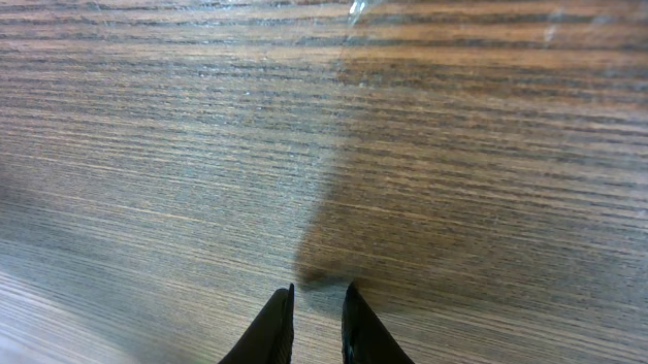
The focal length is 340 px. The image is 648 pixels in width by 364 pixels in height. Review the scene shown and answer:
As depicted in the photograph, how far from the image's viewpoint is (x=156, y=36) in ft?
0.213

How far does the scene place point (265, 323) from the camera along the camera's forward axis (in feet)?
0.234

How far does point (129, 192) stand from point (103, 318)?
0.109 meters

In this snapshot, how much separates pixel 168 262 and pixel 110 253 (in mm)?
28

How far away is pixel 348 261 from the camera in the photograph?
0.282 feet

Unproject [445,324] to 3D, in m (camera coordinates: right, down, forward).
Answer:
(0.032, 0.038, 0.089)

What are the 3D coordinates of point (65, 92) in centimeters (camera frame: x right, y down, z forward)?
(-6.4, -2.2, 8.1)

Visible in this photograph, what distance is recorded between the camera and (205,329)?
5.36 inches

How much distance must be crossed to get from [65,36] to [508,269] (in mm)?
109

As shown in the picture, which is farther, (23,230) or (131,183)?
(23,230)

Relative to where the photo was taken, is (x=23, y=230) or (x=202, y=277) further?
(x=23, y=230)

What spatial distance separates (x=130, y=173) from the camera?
9.2 centimetres

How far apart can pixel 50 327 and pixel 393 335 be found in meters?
0.223

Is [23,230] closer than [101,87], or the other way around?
[101,87]

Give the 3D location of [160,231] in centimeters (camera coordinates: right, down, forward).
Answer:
(-5.1, 1.6, 10.4)

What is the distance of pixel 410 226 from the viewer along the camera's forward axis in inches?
2.89

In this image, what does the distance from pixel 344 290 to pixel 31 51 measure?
9.7cm

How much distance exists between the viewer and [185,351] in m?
0.157

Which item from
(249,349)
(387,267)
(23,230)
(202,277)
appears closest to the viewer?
(249,349)

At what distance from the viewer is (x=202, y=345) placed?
0.147 meters

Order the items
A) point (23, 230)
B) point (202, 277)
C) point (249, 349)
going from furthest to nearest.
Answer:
point (23, 230), point (202, 277), point (249, 349)

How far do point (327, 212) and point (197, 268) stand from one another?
5.8 cm

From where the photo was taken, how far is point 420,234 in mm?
74
